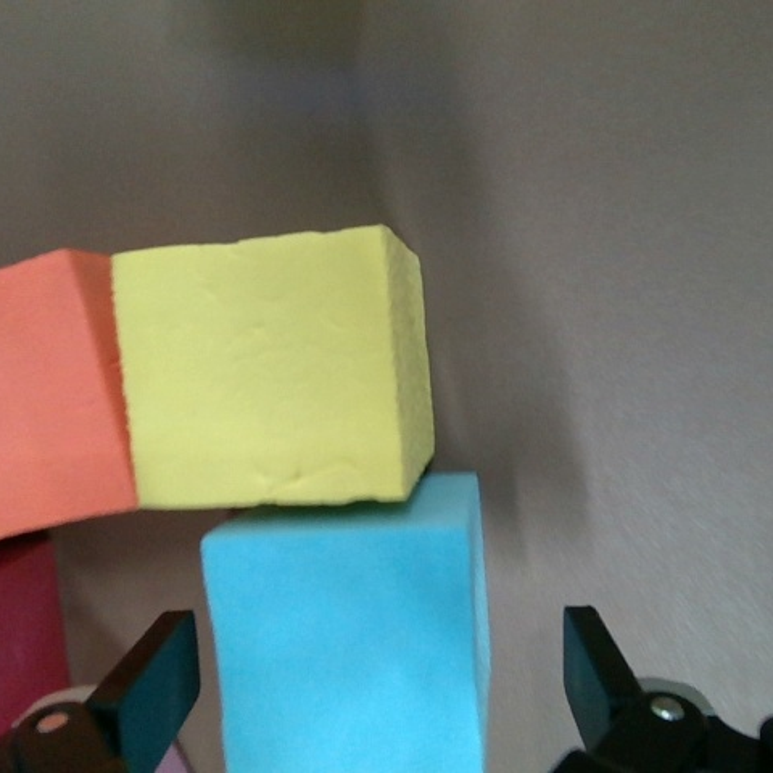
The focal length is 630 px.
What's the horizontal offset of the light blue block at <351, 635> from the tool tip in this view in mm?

4 millimetres to the left

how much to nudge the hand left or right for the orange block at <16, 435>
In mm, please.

86 millimetres to the left

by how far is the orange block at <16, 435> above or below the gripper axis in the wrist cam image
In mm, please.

50 millimetres up

